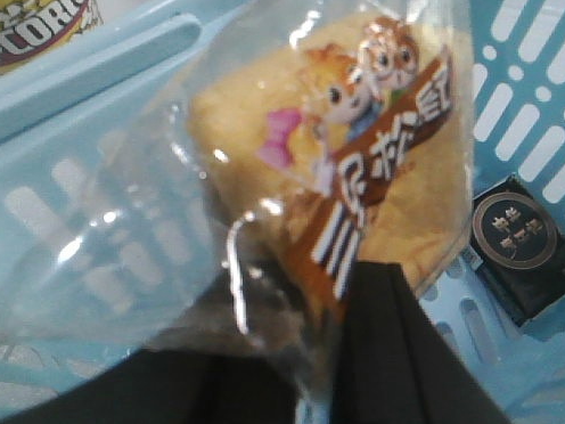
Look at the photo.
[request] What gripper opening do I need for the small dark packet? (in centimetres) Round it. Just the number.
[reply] 7
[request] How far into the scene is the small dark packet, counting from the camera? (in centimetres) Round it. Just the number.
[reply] 32
